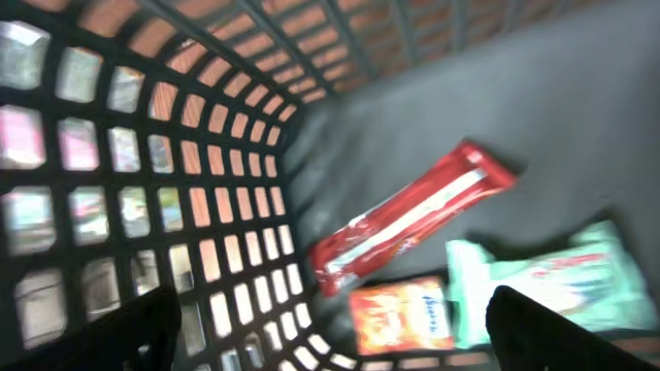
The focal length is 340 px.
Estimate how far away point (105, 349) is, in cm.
6.8
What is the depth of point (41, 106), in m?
0.147
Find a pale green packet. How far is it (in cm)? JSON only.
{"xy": [546, 278], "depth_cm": 22.1}
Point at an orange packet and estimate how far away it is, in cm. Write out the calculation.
Location: (400, 315)
Edge pixels: (353, 327), (446, 311)
Apparent size = √((446 - 353)² + (327 - 311)²) = 94 px
Physical size ≈ 7.3 cm
Depth = focal length · physical size / apparent size = 340 · 7.3 / 94 = 26.4 cm
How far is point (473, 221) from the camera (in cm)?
26.8
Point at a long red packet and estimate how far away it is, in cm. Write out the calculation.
Location: (406, 215)
Edge pixels: (313, 271), (494, 159)
Apparent size = √((494 - 313)² + (271 - 159)²) = 213 px
Physical size ≈ 17.3 cm
Depth = focal length · physical size / apparent size = 340 · 17.3 / 213 = 27.6 cm
